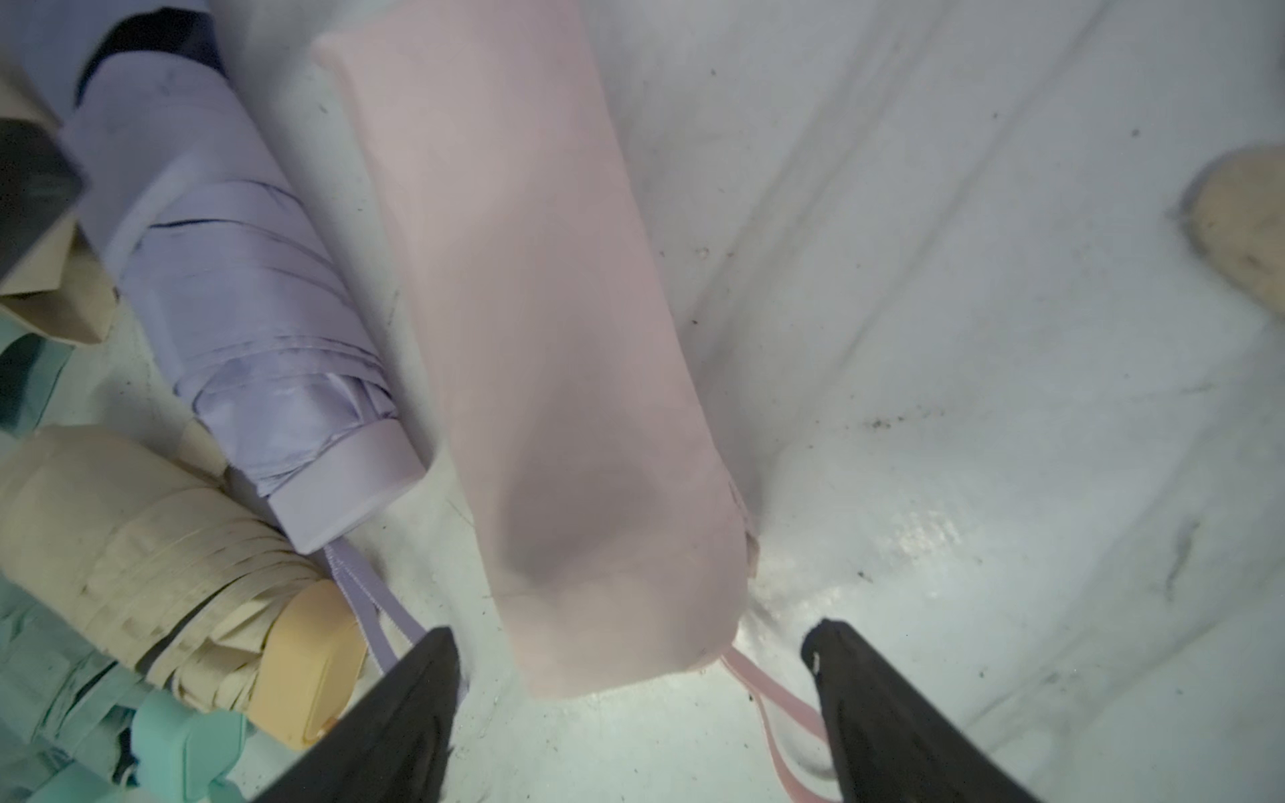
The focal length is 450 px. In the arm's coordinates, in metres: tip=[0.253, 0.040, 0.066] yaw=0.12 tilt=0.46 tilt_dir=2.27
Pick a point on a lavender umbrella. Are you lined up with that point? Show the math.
Lavender umbrella: at (266, 332)
Spot straight below the gripper: (682, 546)
Gap right in the picture ~ -0.126 m
Gap up in the picture ~ 0.065 m
Picture right, in the arm's axes = (cos(yaw), sin(yaw)) = (cos(0.12), sin(0.12)) = (0.993, 0.120)
Picture up, in the arm's axes = (-sin(yaw), cos(yaw)) = (-0.120, 0.993)
Move = gap right * picture right + gap up * picture up = -0.126 * (0.993, 0.120) + 0.065 * (-0.120, 0.993) = (-0.133, 0.049) m
New position = tip + move = (0.253, 0.040) + (-0.133, 0.049) = (0.120, 0.089) m
Distance to move = sqrt((-0.133)**2 + 0.049**2) = 0.142 m
Lined up (within 0.02 m)? 0.142 >= 0.02, so no
